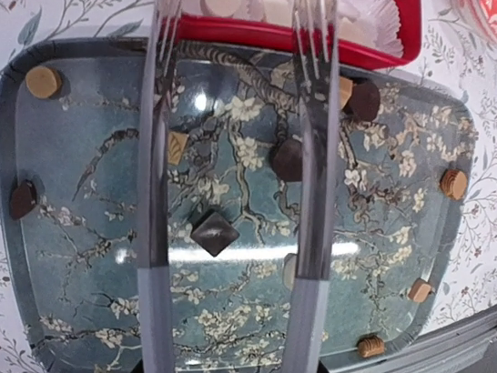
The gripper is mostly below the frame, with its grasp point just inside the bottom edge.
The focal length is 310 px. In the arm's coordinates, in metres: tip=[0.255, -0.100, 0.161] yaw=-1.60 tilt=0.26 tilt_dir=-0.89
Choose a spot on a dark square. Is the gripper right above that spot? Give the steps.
Dark square: pixel (214, 233)
Going straight down, the gripper lands at: (190, 217)
Error right in the image ≈ 0.015 m
Error up in the image ≈ -0.007 m
Image right, in the arm's axes = (cos(yaw), sin(yaw)) = (cos(-1.60), sin(-1.60)) = (-0.029, -1.000)
Image up, in the arm's axes = (-sin(yaw), cos(yaw)) = (1.000, -0.029)
Move = error right × image right + error up × image up = 0.015 × (-0.029, -1.000) + (-0.007) × (1.000, -0.029) = (-0.007, -0.015) m
Goal = tip + move = (0.255, -0.100) + (-0.007, -0.015) = (0.248, -0.115) m
Length of the move = √((-0.007)² + (-0.015)²) = 0.017 m
Lined up (within 0.02 m)? 0.017 < 0.02, so yes
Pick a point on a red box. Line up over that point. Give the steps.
Red box: pixel (204, 28)
Going straight down, the gripper lands at: (190, 217)
Error right in the image ≈ 0.007 m
Error up in the image ≈ 0.130 m
Image right, in the arm's axes = (cos(yaw), sin(yaw)) = (cos(-1.60), sin(-1.60)) = (-0.029, -1.000)
Image up, in the arm's axes = (-sin(yaw), cos(yaw)) = (1.000, -0.029)
Move = error right × image right + error up × image up = 0.007 × (-0.029, -1.000) + 0.130 × (1.000, -0.029) = (0.130, -0.011) m
Goal = tip + move = (0.255, -0.100) + (0.130, -0.011) = (0.385, -0.111) m
Length of the move = √(0.130² + (-0.011)²) = 0.130 m
Lined up before moving (within 0.02 m)? 0.130 ≥ 0.02, so no
